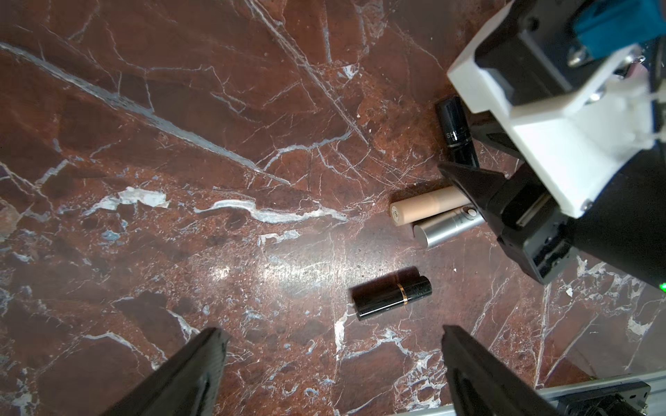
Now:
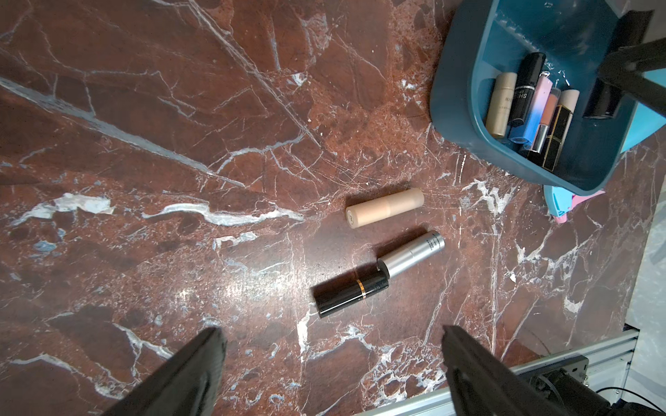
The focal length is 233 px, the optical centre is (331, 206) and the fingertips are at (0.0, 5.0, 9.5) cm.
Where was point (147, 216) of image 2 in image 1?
[198, 210]
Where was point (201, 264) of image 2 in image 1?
[246, 259]
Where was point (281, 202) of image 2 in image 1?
[325, 202]
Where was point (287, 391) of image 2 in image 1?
[321, 387]
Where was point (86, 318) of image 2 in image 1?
[144, 303]
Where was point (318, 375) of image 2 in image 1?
[352, 374]
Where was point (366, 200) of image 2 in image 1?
[413, 196]
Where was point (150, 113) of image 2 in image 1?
[203, 109]
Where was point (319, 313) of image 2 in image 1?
[358, 315]
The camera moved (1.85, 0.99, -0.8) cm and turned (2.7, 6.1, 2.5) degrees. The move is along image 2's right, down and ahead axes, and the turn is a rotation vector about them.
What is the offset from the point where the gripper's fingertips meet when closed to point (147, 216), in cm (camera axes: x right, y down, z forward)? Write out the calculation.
In image 1: (198, 210)
Lens distortion: small
With the camera's turn undone = (198, 210) rotated by (-2.7, -6.1, -2.5) degrees = (163, 228)
Shift in x = 163 − 147 = 16 px
Pixels from centre = 163 − 331 = -168 px
Depth = (focal length × move right − pixels from centre × move ahead) / shift = (233 × 1.85 − (-168) × (-0.8)) / 16 = (431.05 − 134.4) / 16 = 296.65 / 16 = 18.5 cm
Right of the camera = (x − centre x) × depth / focal length = (147 − 331) × 18.5 / 233 = -14.6 cm
Down from the camera = (y − centre y) × depth / focal length = (216 − 206) × 18.5 / 233 = 0.8 cm
From the fingertips = (right, down, depth) − fingertips = (-14.6, 0.8, 18.5) − (0.0, 5.0, 9.5) = (-14.6, -4.2, 9.0) cm
Between the fingers? no
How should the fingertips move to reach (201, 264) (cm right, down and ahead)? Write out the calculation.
In image 1: (246, 259)
Lens distortion: small
With the camera's turn undone = (246, 259) rotated by (-2.7, -6.1, -2.5) degrees = (218, 278)
Shift in x = 218 − 201 = 17 px
Pixels from centre = 218 − 331 = -113 px
Depth = (focal length × move right − pixels from centre × move ahead) / shift = (233 × 1.85 − (-113) × (-0.8)) / 17 = (431.05 − 90.4) / 17 = 340.65 / 17 = 20.0 cm
Right of the camera ≈ -11.1 cm
Down from the camera ≈ 4.7 cm
From the fingertips = (right, down, depth) − fingertips = (-11.1, 4.7, 20.0) − (0.0, 5.0, 9.5) = (-11.1, -0.3, 10.5) cm
Between the fingers? no
